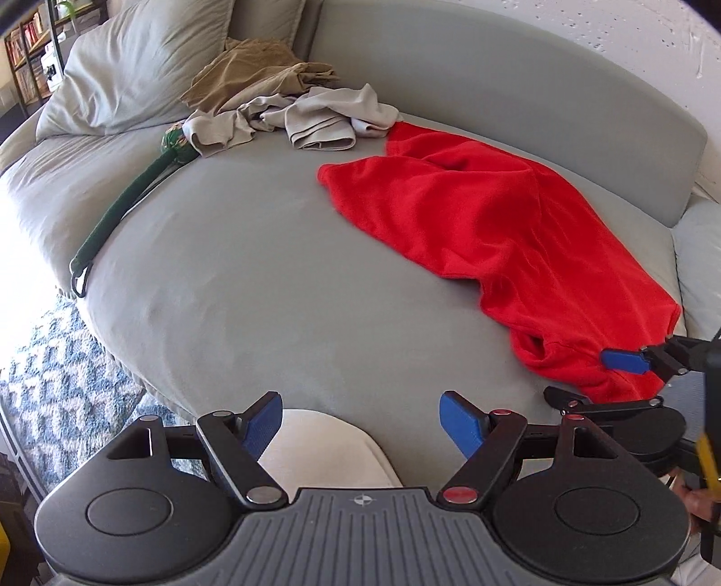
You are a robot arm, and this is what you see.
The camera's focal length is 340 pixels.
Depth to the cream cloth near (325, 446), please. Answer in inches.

I'd say 8.2 inches.

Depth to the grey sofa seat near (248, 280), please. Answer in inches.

I'd say 11.3 inches.

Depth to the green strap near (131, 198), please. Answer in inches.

I'd say 14.7 inches.

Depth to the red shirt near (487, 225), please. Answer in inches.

I'd say 12.4 inches.

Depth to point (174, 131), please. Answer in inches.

I'd say 16.9 inches.

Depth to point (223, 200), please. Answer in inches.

I'd say 14.5 inches.

